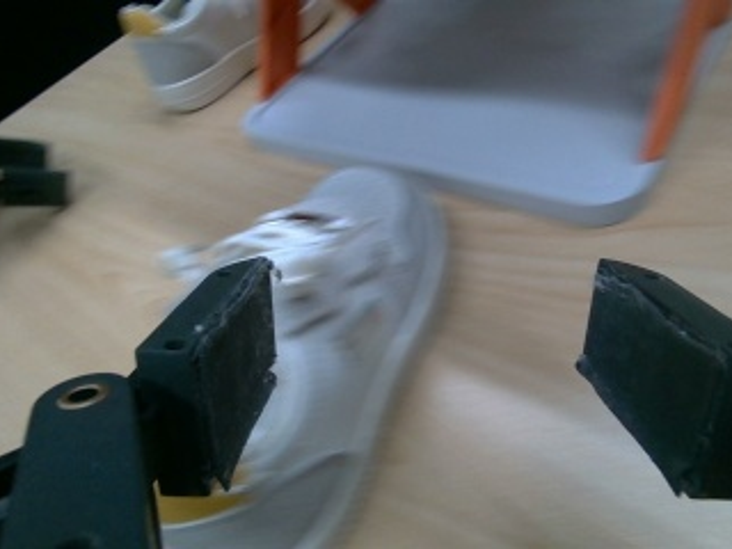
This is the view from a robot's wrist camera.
[request] camera to the surface at x=474, y=424 longer than camera to the surface at x=325, y=195? Return a boolean.
[reply] False
[request] Give me the range from the camera to the surface at x=83, y=300. Report lengths in cm.
[reply] 27.1 cm.
[request] how far away is the surface at x=314, y=383 from the camera in this shot
Report lengths in cm.
[reply] 13.8 cm.
[request] How much distance lies between the surface at x=325, y=195 and the surface at x=314, y=383, point to point (cm)?
[reply] 9.0 cm.
[request] Which one is more distant from the lens: the surface at x=479, y=353 or the surface at x=8, y=406?
[reply] The surface at x=8, y=406.
[request] Tell me the distance from the viewpoint to the surface at x=296, y=218. Report lengths in cm.
[reply] 18.1 cm.
[request] Estimate the real-world distance between the surface at x=474, y=424 and the surface at x=479, y=353. Report lengths in cm.
[reply] 2.7 cm.
[request] How much distance lies between the surface at x=83, y=300 and the surface at x=296, y=218, point to point (cm)?
[reply] 15.9 cm.
